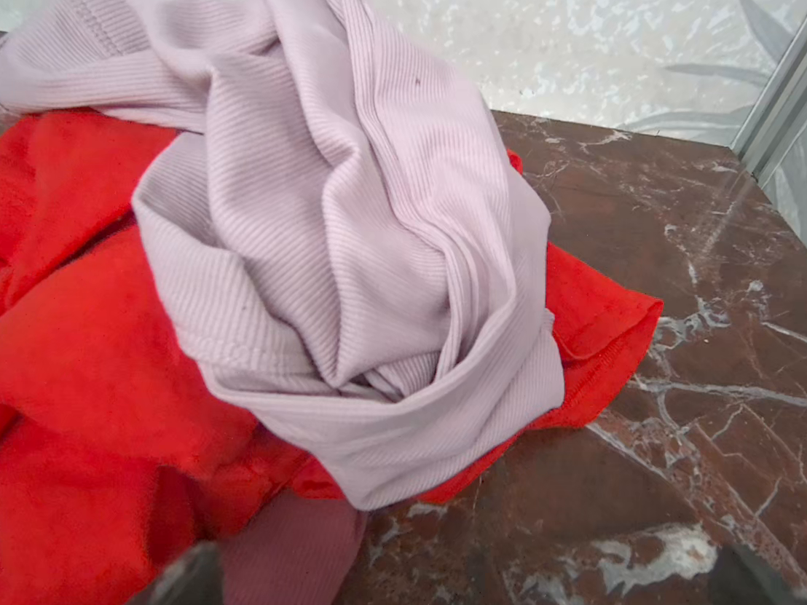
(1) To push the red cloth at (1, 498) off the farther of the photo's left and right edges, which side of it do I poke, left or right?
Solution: left
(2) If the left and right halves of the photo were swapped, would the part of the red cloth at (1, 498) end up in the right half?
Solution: yes
